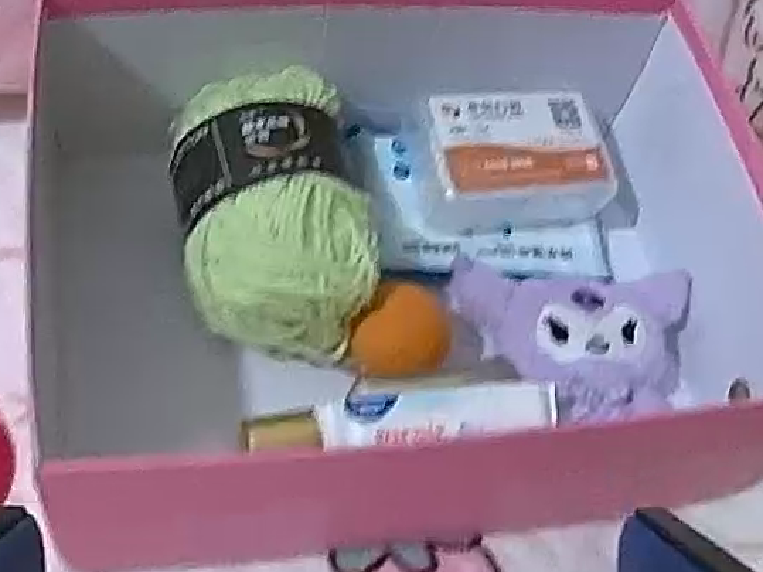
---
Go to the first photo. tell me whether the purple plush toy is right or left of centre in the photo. Right.
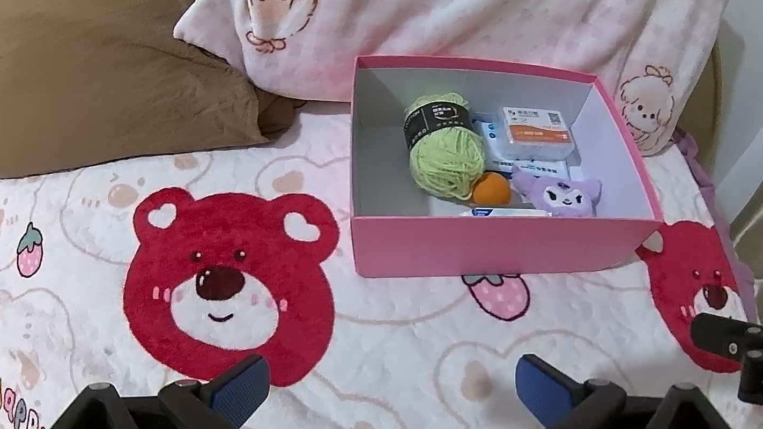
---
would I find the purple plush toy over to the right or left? Right.
